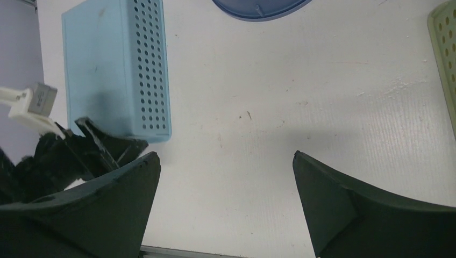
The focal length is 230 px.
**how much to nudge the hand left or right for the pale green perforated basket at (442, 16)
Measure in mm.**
right 239

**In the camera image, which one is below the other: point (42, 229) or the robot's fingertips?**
point (42, 229)

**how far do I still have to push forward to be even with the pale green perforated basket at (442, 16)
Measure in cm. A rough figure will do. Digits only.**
18

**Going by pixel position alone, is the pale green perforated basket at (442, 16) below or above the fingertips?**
above

